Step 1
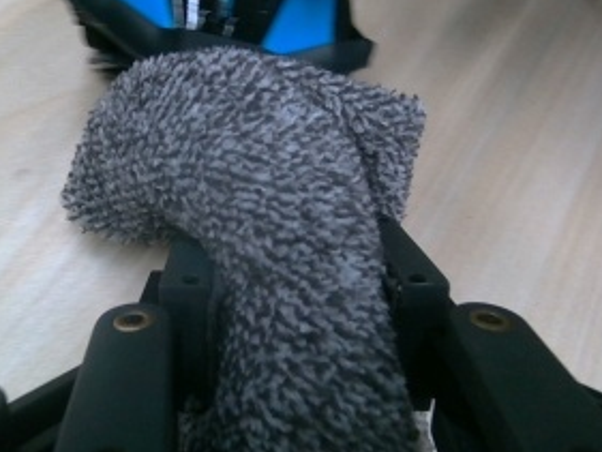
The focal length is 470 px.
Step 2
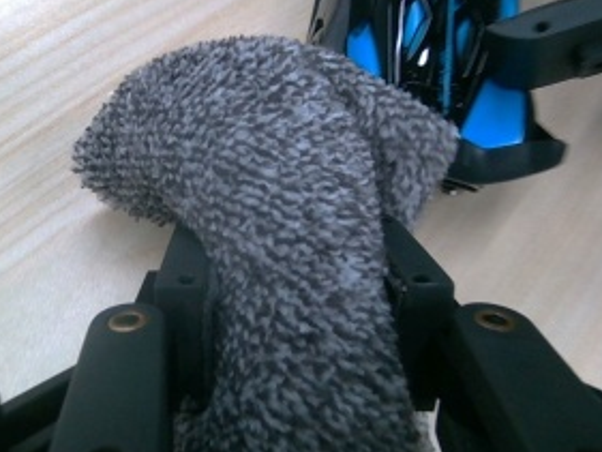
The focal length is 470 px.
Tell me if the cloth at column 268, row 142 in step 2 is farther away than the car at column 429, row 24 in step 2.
no
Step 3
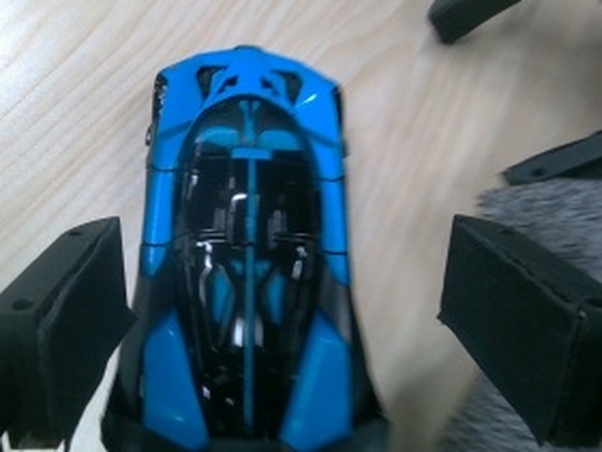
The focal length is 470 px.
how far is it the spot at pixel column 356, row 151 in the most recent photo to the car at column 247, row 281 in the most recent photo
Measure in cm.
Roughly 8.6 cm in a straight line.
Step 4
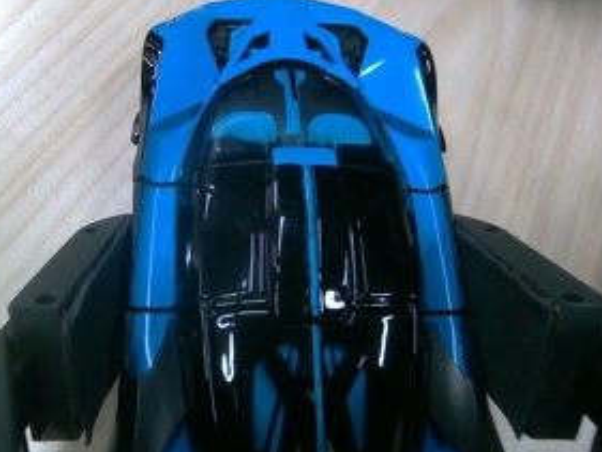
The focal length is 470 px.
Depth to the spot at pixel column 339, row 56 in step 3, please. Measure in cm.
About 21.1 cm from the camera.
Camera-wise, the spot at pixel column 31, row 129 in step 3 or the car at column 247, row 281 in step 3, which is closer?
The car at column 247, row 281 in step 3 is closer to the camera.
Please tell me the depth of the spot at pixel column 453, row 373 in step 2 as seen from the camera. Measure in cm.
About 6.5 cm from the camera.
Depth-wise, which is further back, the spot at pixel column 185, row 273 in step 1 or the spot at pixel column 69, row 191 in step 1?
The spot at pixel column 69, row 191 in step 1 is the farther one.
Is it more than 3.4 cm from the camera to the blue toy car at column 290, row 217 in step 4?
yes
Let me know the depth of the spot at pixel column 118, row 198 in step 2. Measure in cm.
Around 9.0 cm.
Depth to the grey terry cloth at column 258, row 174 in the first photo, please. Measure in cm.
6.8 cm or so.
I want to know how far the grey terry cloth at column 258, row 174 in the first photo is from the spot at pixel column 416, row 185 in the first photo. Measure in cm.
Best guess: 8.5 cm.
